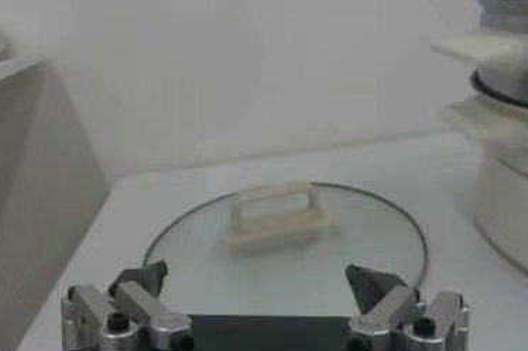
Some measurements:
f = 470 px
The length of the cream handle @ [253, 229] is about 9.0 cm.
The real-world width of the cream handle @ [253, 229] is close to 5.0 cm.
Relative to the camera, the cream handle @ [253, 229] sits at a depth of 46.1 cm.
